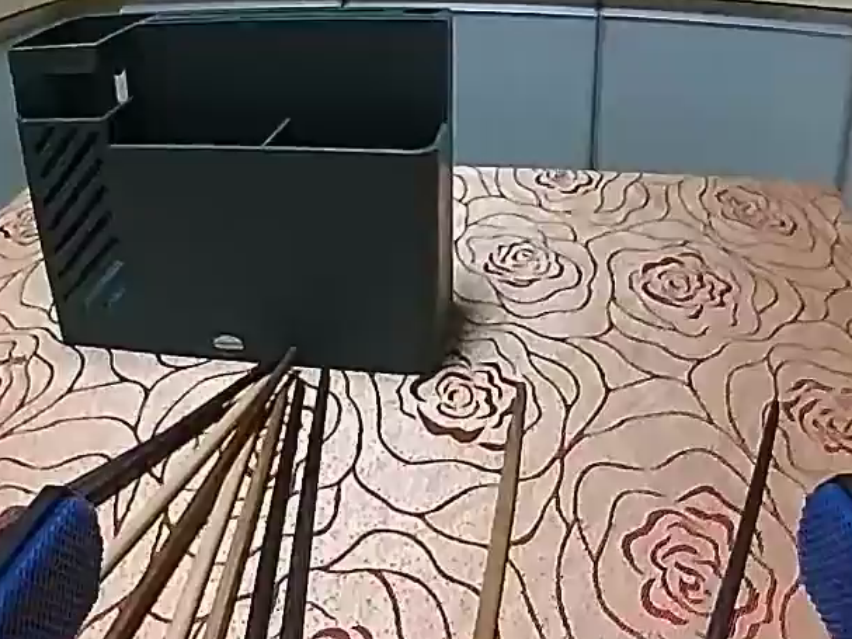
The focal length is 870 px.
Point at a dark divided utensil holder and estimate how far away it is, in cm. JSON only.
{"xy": [236, 184], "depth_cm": 38.3}
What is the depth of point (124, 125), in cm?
40.0
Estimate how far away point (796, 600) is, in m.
0.276
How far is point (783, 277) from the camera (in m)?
0.505
